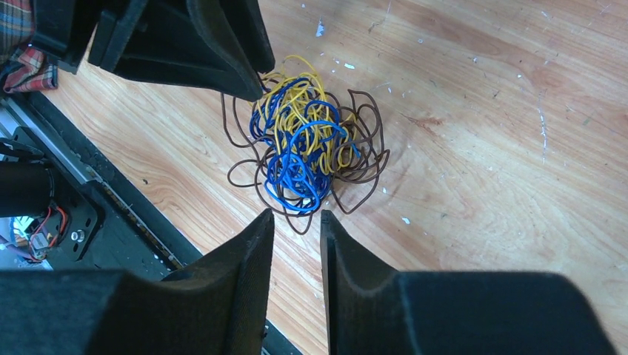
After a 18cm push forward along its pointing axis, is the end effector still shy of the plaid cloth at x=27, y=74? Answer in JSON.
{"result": true}
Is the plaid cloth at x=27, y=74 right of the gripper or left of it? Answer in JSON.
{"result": "left"}
